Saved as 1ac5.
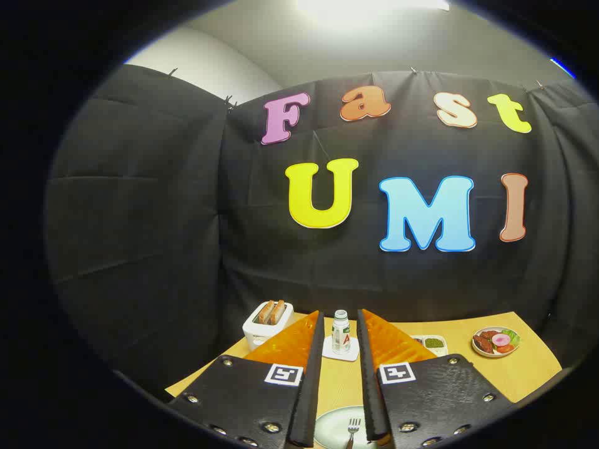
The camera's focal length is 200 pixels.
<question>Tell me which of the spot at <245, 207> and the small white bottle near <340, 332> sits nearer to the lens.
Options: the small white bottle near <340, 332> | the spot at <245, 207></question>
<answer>the small white bottle near <340, 332></answer>
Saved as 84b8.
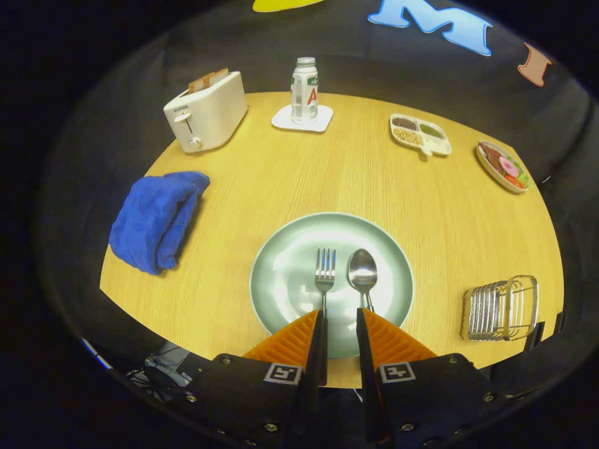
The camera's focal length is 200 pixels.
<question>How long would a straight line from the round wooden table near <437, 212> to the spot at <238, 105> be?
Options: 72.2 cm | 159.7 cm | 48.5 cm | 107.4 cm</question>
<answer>48.5 cm</answer>
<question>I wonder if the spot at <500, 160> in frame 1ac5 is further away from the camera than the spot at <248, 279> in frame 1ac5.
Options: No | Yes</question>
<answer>No</answer>
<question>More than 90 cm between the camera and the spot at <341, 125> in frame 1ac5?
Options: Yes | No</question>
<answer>No</answer>
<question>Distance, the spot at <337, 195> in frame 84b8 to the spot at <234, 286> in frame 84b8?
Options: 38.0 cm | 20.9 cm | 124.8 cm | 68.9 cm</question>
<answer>20.9 cm</answer>
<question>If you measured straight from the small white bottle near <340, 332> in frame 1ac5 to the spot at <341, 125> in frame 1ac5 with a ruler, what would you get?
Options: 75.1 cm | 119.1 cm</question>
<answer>75.1 cm</answer>
